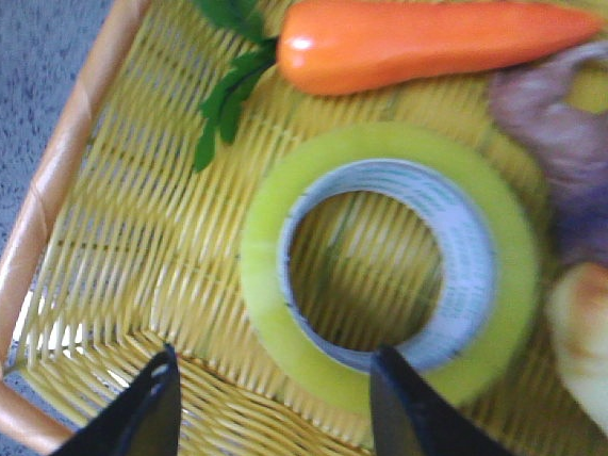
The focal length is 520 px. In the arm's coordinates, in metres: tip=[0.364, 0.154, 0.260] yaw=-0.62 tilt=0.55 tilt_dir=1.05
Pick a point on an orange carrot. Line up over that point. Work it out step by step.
Orange carrot: at (342, 47)
Spot straight below the gripper: (285, 368)
Error right in the picture ≈ 0.028 m
Error up in the picture ≈ 0.131 m
Picture right, in the arm's axes = (cos(yaw), sin(yaw)) = (cos(-0.62), sin(-0.62)) = (0.814, -0.581)
Picture up, in the arm's axes = (-sin(yaw), cos(yaw)) = (0.581, 0.814)
Move = error right × picture right + error up × picture up = 0.028 × (0.814, -0.581) + 0.131 × (0.581, 0.814) = (0.099, 0.090) m
New position = tip + move = (0.364, 0.154) + (0.099, 0.090) = (0.463, 0.244) m
Distance to move = √(0.099² + 0.090²) = 0.134 m
Lined up before the move (within 0.02 m)? 0.134 ≥ 0.02, so no
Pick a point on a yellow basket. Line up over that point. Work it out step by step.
Yellow basket: at (124, 244)
Spot straight below the gripper: (285, 368)
Error right in the picture ≈ -0.070 m
Error up in the picture ≈ 0.055 m
Picture right, in the arm's axes = (cos(yaw), sin(yaw)) = (cos(-0.62), sin(-0.62)) = (0.814, -0.581)
Picture up, in the arm's axes = (-sin(yaw), cos(yaw)) = (0.581, 0.814)
Move = error right × picture right + error up × picture up = -0.070 × (0.814, -0.581) + 0.055 × (0.581, 0.814) = (-0.025, 0.085) m
New position = tip + move = (0.364, 0.154) + (-0.025, 0.085) = (0.339, 0.239) m
Distance to move = √((-0.025)² + 0.085²) = 0.089 m
Lined up before the move (within 0.02 m)? 0.089 ≥ 0.02, so no
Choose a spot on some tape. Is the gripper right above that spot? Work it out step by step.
Tape: at (476, 329)
Spot straight below the gripper: (285, 368)
Error right in the picture ≈ 0.071 m
Error up in the picture ≈ 0.012 m
Picture right, in the arm's axes = (cos(yaw), sin(yaw)) = (cos(-0.62), sin(-0.62)) = (0.814, -0.581)
Picture up, in the arm's axes = (-sin(yaw), cos(yaw)) = (0.581, 0.814)
Move = error right × picture right + error up × picture up = 0.071 × (0.814, -0.581) + 0.012 × (0.581, 0.814) = (0.065, -0.031) m
New position = tip + move = (0.364, 0.154) + (0.065, -0.031) = (0.429, 0.123) m
Distance to move = √(0.065² + (-0.031)²) = 0.072 m
Lined up (within 0.02 m)? 0.072 ≥ 0.02, so no
